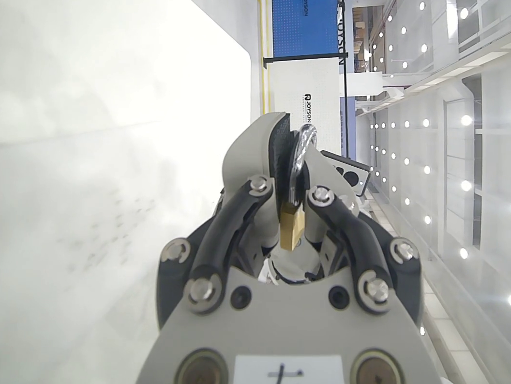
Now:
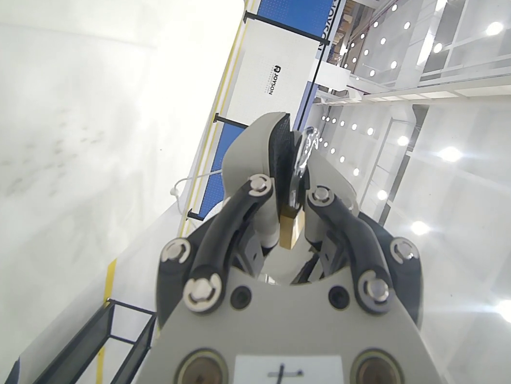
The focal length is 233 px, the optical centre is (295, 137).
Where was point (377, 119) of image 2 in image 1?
[429, 108]
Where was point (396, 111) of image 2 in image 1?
[446, 92]
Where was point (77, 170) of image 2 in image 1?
[140, 237]
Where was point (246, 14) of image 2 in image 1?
[264, 60]
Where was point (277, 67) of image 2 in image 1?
[307, 95]
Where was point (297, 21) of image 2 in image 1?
[312, 47]
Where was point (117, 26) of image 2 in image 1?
[140, 112]
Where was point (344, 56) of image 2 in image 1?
[370, 61]
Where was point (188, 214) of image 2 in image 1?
hidden
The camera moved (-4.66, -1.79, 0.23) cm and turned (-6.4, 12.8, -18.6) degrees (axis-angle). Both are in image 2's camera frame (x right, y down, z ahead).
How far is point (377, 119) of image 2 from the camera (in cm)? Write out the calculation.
In image 1: (429, 108)
Lens distortion: small
With the camera's turn undone = (429, 108) rotated by (6.4, -12.8, 18.6) degrees = (374, 118)
Disparity in x = 374 - 377 = -3 px, too small to triangulate
Depth by eye ≈ 703.6 cm
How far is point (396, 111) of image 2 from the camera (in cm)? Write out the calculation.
In image 1: (446, 92)
Lens distortion: small
With the camera's turn undone = (446, 92) rotated by (6.4, -12.8, 18.6) degrees = (392, 110)
Disparity in x = 392 - 396 = -4 px, too small to triangulate
Depth by eye ≈ 648.2 cm
